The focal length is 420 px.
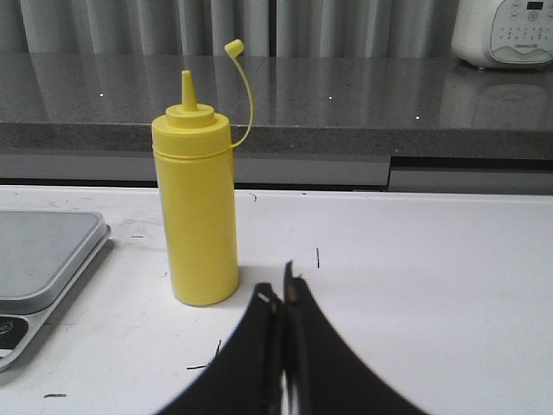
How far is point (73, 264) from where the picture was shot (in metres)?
0.396

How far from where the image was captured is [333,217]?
54.3cm

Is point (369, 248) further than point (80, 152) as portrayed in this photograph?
No

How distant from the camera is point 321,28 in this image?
1106mm

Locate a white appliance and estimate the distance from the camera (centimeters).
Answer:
(505, 32), 85.9 centimeters

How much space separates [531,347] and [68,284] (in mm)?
399

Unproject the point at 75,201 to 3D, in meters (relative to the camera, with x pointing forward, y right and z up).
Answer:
(0.582, -0.269, -0.005)

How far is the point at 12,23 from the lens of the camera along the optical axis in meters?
1.172

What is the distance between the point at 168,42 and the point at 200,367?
3.367ft

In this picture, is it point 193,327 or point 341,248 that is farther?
point 341,248

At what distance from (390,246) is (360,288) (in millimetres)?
87

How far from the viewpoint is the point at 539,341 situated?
354mm

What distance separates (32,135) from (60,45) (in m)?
0.726

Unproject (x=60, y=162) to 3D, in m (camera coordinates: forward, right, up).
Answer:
(0.613, -0.306, 0.050)

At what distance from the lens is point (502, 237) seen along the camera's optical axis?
0.500 metres

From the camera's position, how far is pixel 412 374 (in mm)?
324

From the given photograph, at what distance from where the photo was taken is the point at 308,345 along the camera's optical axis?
0.080m

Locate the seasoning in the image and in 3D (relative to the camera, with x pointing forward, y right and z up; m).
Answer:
(196, 208), at (0.344, -0.063, -0.009)

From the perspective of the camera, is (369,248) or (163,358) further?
(369,248)
